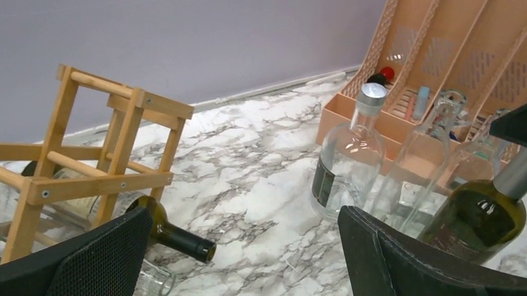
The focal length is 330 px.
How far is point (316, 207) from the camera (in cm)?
54.8
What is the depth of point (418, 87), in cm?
80.7
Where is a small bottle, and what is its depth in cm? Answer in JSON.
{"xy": [420, 162], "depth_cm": 42.2}
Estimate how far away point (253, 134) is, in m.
0.691
